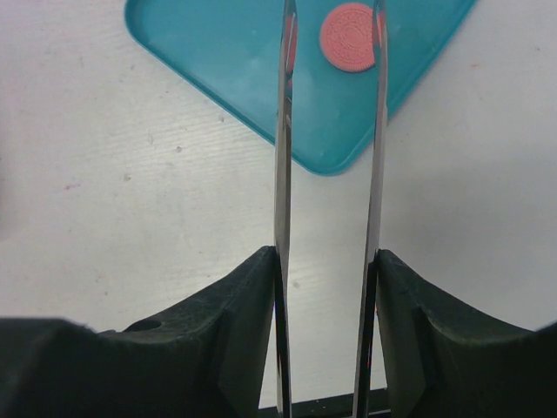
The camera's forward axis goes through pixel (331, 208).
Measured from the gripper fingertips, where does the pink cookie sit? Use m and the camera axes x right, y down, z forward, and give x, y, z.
(0.015, -0.134, 0.105)

